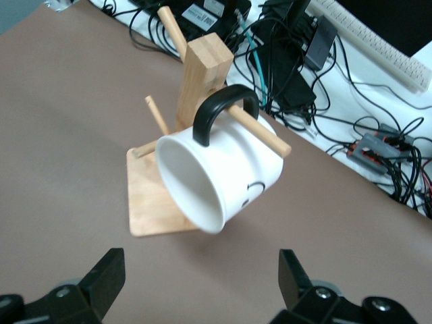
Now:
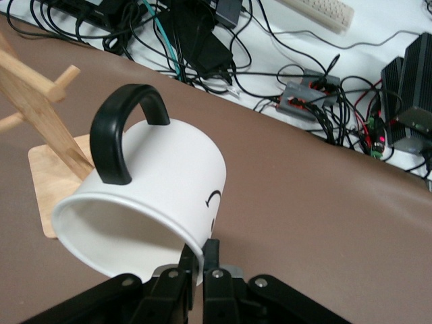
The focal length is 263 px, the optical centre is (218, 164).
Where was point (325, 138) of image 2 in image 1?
[390, 193]
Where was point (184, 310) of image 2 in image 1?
on the gripper
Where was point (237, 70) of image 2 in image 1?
[316, 112]
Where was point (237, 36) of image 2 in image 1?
[319, 78]
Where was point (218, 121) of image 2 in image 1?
[294, 156]
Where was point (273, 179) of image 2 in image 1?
[337, 223]
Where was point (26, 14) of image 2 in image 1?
[140, 27]
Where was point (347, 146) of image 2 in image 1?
[411, 206]
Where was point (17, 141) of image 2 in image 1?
[118, 139]
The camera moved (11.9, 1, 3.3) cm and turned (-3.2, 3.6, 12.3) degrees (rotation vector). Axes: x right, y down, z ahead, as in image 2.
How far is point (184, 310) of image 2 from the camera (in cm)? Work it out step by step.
Same point in image 1: it moves with the camera, so can't triangulate
Depth by eye ~ 11.5 cm
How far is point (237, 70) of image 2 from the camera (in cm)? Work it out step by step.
Same point in image 1: (316, 112)
Lens distortion: small
Corrected for the turn = (316, 112) rotated by (3.2, -3.6, -12.3) degrees = (284, 80)
Shift in x = 284 - 237 = 47 px
Pixels from centre = 284 - 218 = 66 px
Depth = (focal length * move right - pixels from centre * move ahead) / shift = (263 * 11.9 - 66 * 3.3) / 47 = (3129.7 - 217.8) / 47 = 2911.9 / 47 = 62.0 cm
